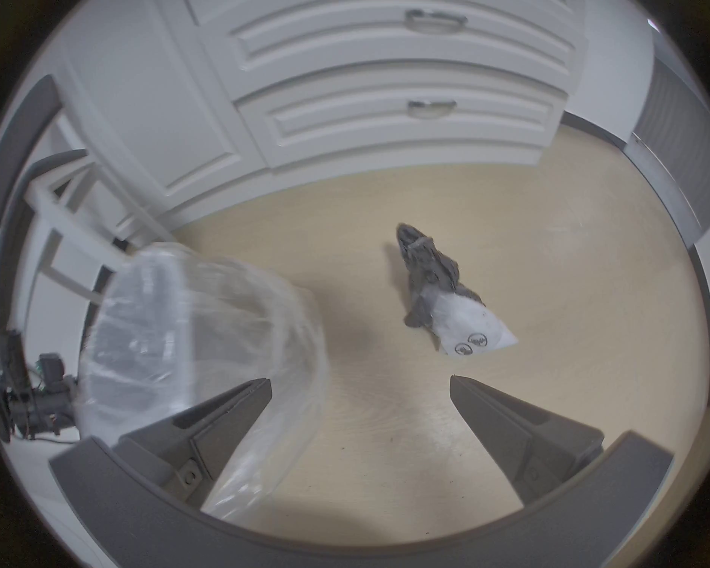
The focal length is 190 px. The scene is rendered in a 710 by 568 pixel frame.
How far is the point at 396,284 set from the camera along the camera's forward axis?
1.101 feet

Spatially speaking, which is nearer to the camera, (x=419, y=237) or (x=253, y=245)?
(x=419, y=237)

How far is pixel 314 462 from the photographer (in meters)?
0.230

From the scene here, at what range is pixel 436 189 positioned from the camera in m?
0.417

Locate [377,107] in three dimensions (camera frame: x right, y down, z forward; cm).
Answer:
(4.5, -36.2, 31.6)

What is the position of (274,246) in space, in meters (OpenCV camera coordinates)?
(-0.181, -0.084, 0.419)

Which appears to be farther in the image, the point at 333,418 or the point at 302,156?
the point at 302,156

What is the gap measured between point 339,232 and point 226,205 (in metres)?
0.408

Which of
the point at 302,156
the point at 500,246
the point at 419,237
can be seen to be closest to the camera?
the point at 419,237

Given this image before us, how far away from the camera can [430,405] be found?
0.247 metres

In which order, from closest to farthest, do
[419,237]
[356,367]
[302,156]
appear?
[419,237] < [356,367] < [302,156]

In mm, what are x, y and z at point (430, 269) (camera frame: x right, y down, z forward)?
(81, -16, 202)

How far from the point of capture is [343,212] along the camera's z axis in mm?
426

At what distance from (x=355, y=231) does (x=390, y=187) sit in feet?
0.516

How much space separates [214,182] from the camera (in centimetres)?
42.3

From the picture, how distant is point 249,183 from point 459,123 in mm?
555

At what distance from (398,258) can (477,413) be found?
309mm

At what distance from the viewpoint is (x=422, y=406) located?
0.814ft

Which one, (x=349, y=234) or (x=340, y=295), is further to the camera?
(x=349, y=234)

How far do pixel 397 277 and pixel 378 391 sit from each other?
19.2cm

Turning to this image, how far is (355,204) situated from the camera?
1.414 ft

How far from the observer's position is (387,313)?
0.317 m

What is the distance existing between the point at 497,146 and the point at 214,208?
852 mm
